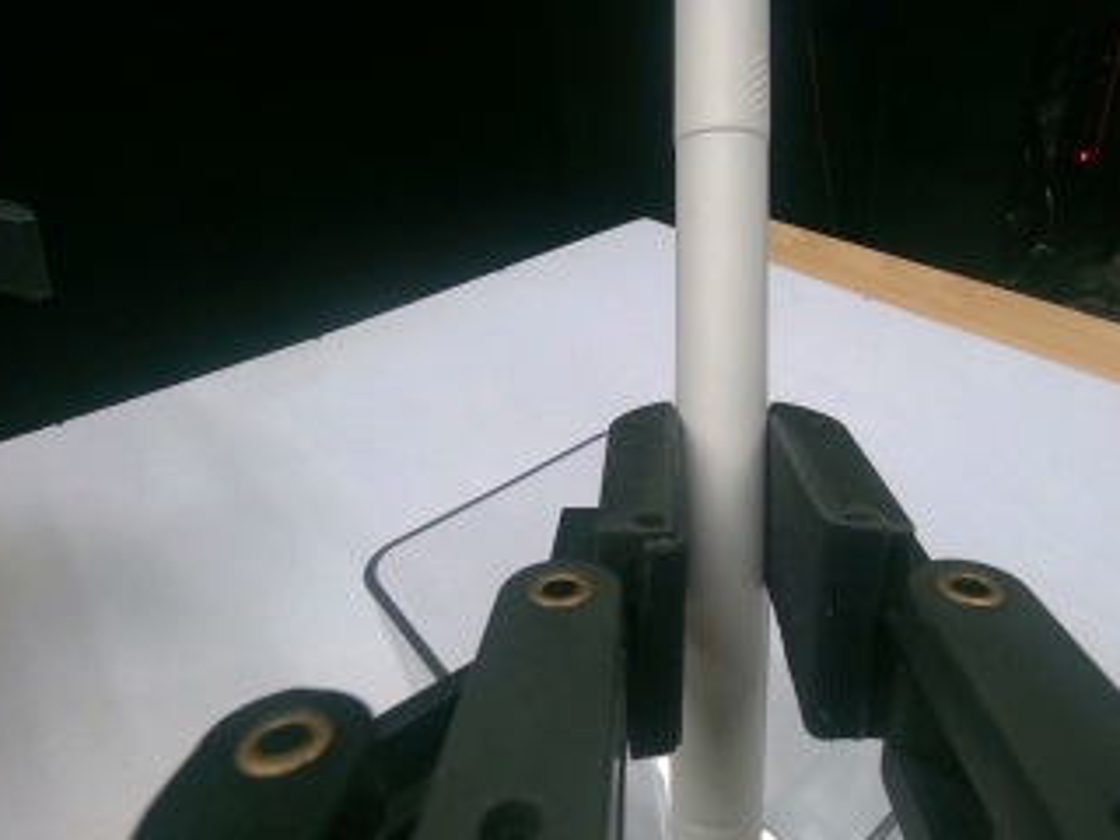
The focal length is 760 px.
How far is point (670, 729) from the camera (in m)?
0.075
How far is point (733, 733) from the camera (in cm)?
9.7
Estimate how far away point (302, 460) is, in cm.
34.2
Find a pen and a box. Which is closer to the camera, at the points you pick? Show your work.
Pen: pixel (722, 351), depth ≈ 8.9 cm
Box: pixel (425, 561), depth ≈ 14.1 cm
Comparison: 8.9 < 14.1
Closer: pen
